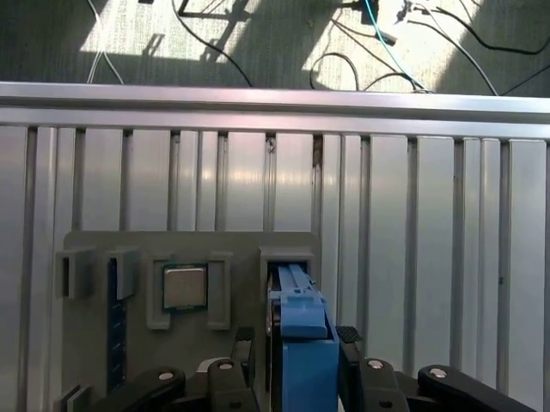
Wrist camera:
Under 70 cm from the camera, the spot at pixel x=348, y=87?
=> No
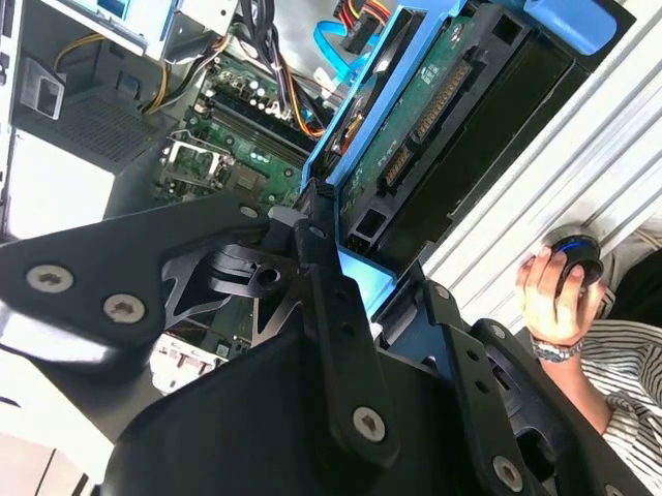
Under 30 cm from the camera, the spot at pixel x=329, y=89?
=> No
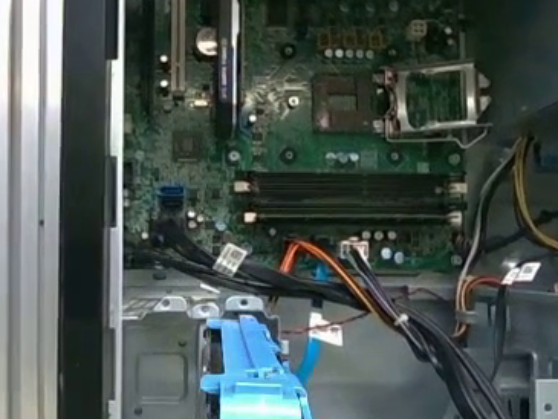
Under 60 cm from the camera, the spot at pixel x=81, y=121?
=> Yes
